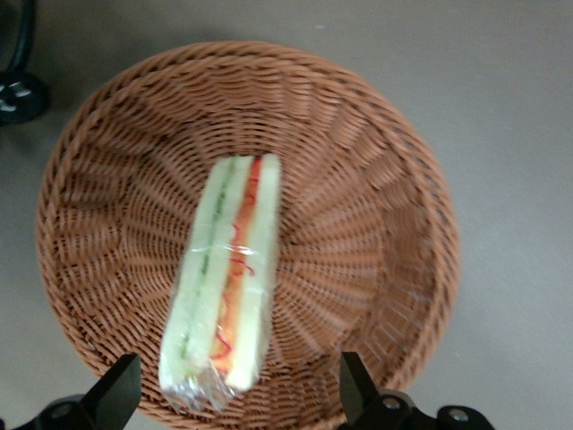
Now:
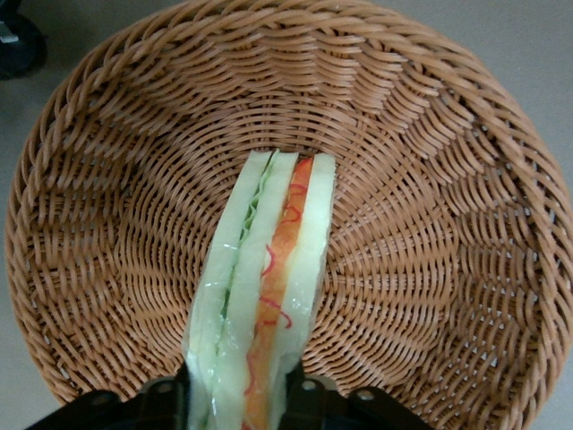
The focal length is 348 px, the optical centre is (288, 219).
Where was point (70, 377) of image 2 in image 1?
[96, 348]
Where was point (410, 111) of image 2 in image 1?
[327, 115]
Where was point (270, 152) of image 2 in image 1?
[231, 157]
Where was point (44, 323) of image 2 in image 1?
[72, 307]
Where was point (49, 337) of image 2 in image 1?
[77, 318]
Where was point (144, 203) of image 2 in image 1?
[139, 207]
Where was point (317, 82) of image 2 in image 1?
[257, 101]
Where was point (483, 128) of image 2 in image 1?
[373, 123]
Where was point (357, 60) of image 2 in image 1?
[280, 84]
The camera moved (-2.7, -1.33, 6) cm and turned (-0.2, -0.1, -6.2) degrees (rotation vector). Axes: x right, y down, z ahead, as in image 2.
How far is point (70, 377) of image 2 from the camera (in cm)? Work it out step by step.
Match in image 1: (96, 348)
Lens distortion: small
Without the rotation = (96, 348) rotated by (0.2, 0.1, 6.2) degrees = (84, 325)
Disparity in y = 325 - 377 = -52 px
Pixels from centre = 325 - 219 = 106 px
Depth = (focal length * move down - pixels from centre * move ahead) / disparity = (348 * (-1.33) - 106 * 6) / (-52) = (-462.84 - 636) / (-52) = -1098.84 / (-52) = 21.1 cm
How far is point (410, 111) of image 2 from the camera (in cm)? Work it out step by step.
Match in image 1: (327, 115)
Lens distortion: small
Without the rotation = (327, 115) rotated by (0.2, 0.1, 6.2) degrees = (339, 119)
Disparity in x = 339 - 410 = -71 px
Pixels from centre = 339 - 288 = 51 px
Depth = (focal length * move right - pixels from centre * move ahead) / disparity = (348 * (-2.7) - 51 * 6) / (-71) = (-939.6 - 306) / (-71) = -1245.6 / (-71) = 17.5 cm
